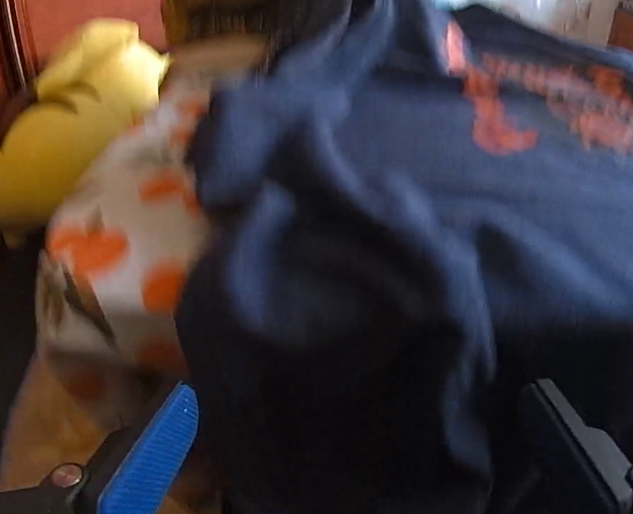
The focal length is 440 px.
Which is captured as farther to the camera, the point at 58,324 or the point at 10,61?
the point at 10,61

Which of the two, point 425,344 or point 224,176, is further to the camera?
point 224,176

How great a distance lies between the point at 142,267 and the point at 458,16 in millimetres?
404

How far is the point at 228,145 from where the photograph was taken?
0.504 ft

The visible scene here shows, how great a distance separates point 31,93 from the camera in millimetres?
431

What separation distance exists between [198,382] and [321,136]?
0.315ft

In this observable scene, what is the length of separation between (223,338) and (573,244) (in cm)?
12.5

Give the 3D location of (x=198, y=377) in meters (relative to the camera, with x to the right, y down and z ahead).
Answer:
(-0.034, 0.034, 0.117)

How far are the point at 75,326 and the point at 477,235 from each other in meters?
0.136

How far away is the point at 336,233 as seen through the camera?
0.131m

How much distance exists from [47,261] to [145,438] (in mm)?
87

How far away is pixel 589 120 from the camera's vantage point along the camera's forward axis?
0.233 metres

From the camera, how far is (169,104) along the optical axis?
232 millimetres

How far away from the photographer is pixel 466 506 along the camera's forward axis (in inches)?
4.38

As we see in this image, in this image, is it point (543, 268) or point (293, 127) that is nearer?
point (543, 268)

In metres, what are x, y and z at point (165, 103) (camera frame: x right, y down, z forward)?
(-0.089, -0.089, 0.234)

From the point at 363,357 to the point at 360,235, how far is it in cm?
3.7

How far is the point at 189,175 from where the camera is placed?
0.571 feet

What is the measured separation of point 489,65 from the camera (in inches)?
11.48

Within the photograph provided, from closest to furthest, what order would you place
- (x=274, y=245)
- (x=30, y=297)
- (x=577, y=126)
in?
(x=274, y=245) → (x=577, y=126) → (x=30, y=297)

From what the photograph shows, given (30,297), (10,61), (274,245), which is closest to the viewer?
(274,245)

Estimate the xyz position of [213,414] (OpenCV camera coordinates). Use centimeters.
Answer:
(-3.0, 4.5, 11.8)

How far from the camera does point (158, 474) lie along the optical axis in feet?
0.273
